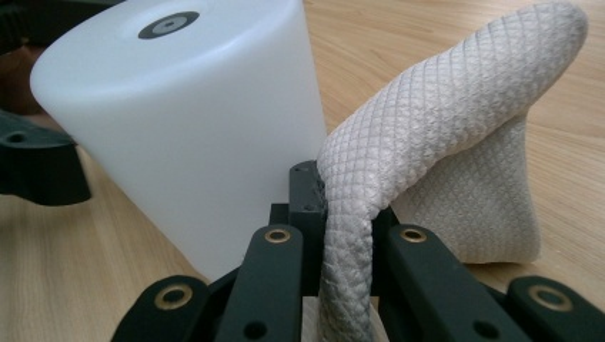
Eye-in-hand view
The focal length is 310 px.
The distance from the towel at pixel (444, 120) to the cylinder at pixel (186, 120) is 6.6 centimeters.
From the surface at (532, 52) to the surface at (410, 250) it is 5.6 centimeters.
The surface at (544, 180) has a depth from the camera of 16.7 centimeters.
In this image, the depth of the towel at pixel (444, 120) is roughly 7.7 centimeters.
